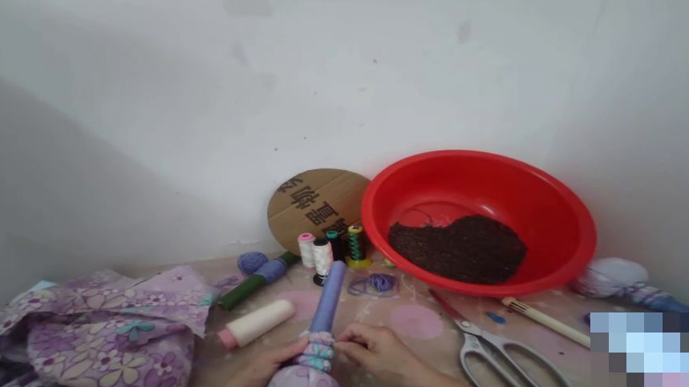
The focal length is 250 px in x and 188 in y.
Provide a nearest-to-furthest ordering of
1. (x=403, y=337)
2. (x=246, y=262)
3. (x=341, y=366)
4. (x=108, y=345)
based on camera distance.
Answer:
1. (x=108, y=345)
2. (x=341, y=366)
3. (x=403, y=337)
4. (x=246, y=262)

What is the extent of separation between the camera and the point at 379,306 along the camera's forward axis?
1.368ft

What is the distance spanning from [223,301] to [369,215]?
34.1 centimetres

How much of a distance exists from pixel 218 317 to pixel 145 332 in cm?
14.2

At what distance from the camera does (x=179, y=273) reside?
1.441 ft

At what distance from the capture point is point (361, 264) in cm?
55.6

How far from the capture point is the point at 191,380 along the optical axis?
0.27m

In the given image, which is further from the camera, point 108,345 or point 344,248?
point 344,248

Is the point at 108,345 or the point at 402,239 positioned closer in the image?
the point at 108,345

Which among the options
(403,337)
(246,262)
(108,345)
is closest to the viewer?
(108,345)

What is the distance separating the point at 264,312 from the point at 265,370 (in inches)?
5.64

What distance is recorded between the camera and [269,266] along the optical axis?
0.51 meters

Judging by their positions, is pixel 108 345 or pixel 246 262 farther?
pixel 246 262

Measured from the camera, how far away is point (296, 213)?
0.57 m

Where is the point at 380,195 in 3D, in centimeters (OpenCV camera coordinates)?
(6.8, 0.6, 51.1)

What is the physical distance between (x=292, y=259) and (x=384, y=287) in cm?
24.2

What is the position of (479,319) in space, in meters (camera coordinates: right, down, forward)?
(0.215, 0.266, 0.384)

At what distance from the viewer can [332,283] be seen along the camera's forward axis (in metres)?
0.38

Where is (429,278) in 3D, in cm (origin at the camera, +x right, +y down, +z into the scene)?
(13.7, 18.1, 39.7)

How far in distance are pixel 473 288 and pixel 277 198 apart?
444 millimetres

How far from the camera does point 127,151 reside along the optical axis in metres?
1.73

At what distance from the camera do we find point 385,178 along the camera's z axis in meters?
0.51

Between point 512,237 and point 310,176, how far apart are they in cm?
47.0
